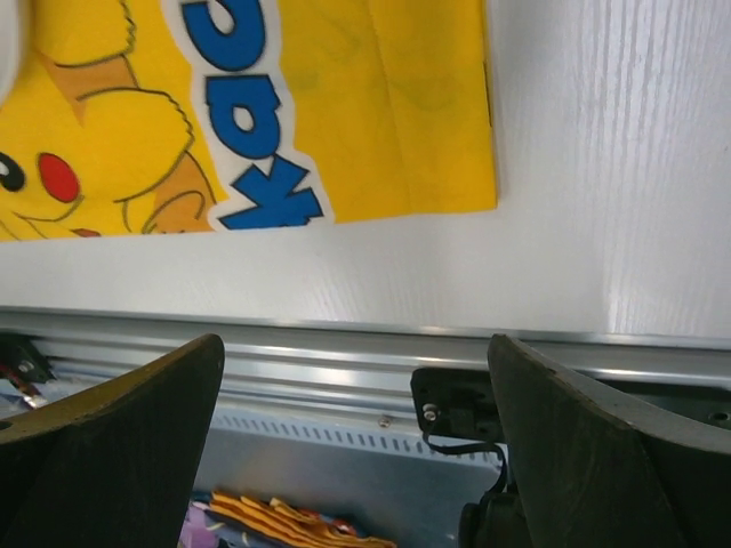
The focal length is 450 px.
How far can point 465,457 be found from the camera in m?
0.377

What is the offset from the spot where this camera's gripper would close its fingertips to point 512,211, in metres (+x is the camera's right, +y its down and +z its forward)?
(0.079, -0.054, 0.081)

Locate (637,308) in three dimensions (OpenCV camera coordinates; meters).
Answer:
(0.151, 0.017, 0.246)

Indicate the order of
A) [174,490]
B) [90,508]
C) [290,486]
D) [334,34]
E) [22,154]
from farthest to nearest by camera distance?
[290,486]
[22,154]
[334,34]
[174,490]
[90,508]

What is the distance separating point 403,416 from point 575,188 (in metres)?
0.227

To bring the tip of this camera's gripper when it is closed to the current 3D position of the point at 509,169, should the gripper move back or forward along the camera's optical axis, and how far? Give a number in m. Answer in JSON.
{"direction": "forward", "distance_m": 0.068}

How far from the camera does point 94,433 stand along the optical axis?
7.8 cm

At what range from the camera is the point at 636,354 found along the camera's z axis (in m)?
0.266

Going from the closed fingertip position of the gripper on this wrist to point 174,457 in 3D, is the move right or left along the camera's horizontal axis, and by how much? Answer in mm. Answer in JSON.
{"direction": "left", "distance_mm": 44}

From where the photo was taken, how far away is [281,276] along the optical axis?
0.307m

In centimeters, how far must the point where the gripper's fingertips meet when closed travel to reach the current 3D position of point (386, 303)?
14.7

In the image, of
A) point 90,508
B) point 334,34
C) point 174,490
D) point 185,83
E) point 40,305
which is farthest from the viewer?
point 40,305

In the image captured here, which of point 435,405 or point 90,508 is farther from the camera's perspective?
point 435,405

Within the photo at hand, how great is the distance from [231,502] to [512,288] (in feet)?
1.568

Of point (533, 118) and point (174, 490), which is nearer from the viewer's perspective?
point (174, 490)

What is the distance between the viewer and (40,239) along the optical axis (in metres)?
0.351

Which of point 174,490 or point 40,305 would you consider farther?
point 40,305

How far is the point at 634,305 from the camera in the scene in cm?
24.6

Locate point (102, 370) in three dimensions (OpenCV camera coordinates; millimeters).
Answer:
(-274, 97, 462)

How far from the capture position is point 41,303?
1.365 ft

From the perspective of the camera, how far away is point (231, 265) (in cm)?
31.2

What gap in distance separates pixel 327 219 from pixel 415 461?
0.830ft

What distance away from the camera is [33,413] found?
83mm

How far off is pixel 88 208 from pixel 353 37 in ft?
0.753

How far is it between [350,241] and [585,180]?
131 mm

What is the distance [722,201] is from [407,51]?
0.514 ft

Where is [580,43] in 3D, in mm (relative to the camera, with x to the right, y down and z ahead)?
(86, -94, 177)
